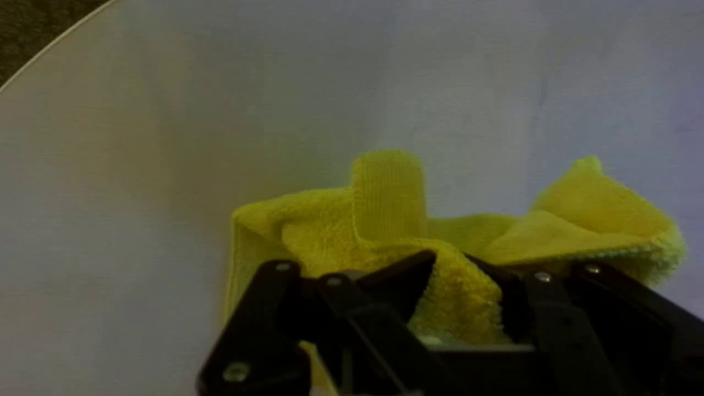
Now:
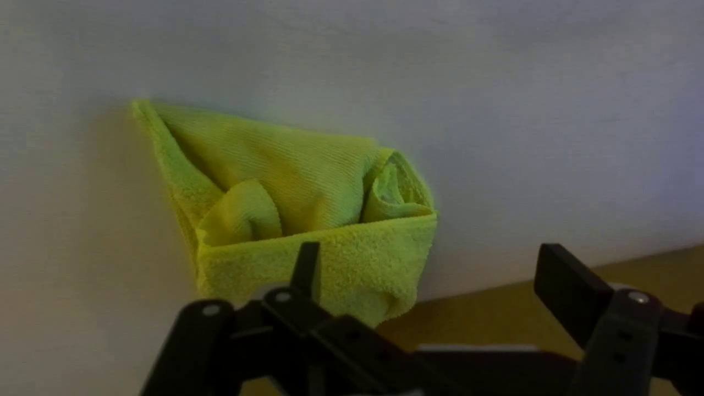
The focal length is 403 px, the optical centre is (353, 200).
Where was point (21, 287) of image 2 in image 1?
[22, 335]
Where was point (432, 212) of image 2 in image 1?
hidden
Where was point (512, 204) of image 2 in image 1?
hidden
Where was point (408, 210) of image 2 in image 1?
hidden
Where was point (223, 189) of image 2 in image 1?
hidden
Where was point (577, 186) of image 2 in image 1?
hidden
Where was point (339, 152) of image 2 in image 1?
hidden
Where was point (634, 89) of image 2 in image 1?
hidden
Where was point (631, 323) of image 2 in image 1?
on the gripper
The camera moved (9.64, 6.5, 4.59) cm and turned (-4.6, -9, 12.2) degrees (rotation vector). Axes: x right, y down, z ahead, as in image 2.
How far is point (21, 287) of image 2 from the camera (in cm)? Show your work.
Same point in image 1: (22, 335)
Lens distortion: small
Without the rotation = (22, 335) rotated by (4.6, 9, -12.2) degrees = (150, 341)
Parallax in x = 150 - 21 = 129 px
Pixels from centre = 150 - 353 = -203 px
Depth = (focal length * move right - pixels from centre * move ahead) / parallax = (403 * 9.64 - (-203) * 4.59) / 129 = (3884.92 - (-931.77)) / 129 = 4816.69 / 129 = 37.3 cm
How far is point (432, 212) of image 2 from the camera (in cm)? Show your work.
Same point in image 1: hidden, so can't triangulate
Estimated depth ≈ 24.1 cm
